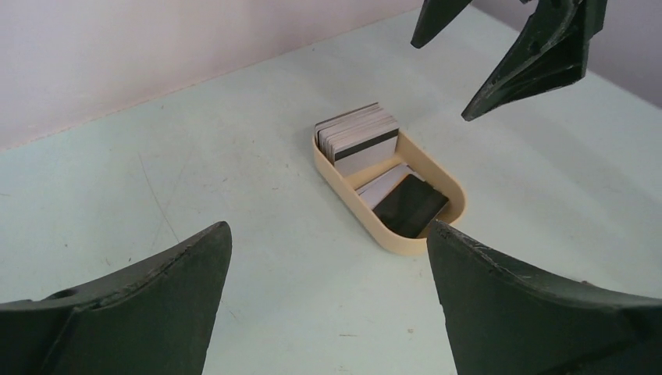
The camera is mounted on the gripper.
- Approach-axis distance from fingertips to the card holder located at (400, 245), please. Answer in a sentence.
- Ignoring sideways offset, the card holder located at (400, 245) is ahead of the fingertips along the gripper's axis by 3.3 inches.
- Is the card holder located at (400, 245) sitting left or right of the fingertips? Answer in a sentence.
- The side of the gripper that the card holder located at (400, 245) is on is the right.
